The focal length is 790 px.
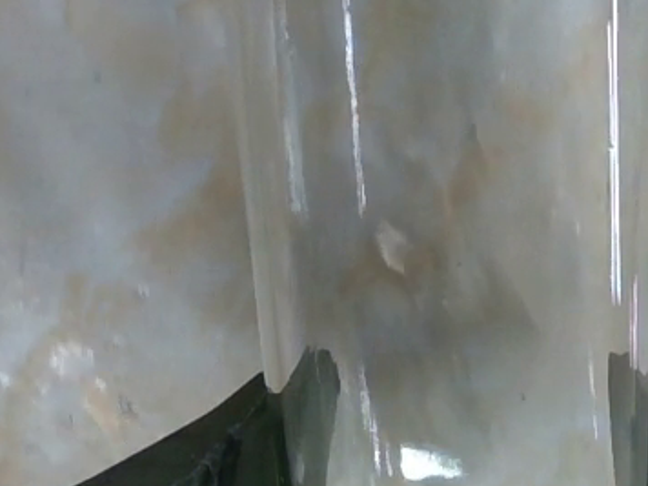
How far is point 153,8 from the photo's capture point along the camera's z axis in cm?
15.0

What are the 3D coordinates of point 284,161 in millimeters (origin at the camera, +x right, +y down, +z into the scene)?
(-7, -15, 152)

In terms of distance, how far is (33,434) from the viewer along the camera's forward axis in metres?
0.171

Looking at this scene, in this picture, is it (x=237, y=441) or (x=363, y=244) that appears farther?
(x=363, y=244)

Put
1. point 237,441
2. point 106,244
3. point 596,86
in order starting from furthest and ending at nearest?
1. point 106,244
2. point 596,86
3. point 237,441

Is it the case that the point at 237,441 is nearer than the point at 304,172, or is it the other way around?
the point at 237,441

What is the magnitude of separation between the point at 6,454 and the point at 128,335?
0.115 ft

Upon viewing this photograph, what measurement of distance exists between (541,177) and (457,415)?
0.168ft

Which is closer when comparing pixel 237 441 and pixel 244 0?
pixel 237 441

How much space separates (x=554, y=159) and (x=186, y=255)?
74 mm

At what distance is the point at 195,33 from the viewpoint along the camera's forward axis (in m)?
0.151

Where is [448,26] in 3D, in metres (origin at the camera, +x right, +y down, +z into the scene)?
(0.022, -0.038, 0.139)

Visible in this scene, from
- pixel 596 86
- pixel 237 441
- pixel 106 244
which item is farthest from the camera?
pixel 106 244

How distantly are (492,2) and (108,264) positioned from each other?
8.8cm

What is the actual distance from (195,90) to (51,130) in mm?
27

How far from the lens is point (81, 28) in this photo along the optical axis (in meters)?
0.151

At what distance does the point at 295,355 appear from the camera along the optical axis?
6.35 inches

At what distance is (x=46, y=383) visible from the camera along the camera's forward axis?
16.8 cm

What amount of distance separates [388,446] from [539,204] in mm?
59

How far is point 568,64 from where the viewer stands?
136mm

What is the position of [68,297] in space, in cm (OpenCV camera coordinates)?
(-4.8, 1.1, 16.3)

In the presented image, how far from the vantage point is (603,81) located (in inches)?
5.37

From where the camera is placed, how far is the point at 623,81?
138mm
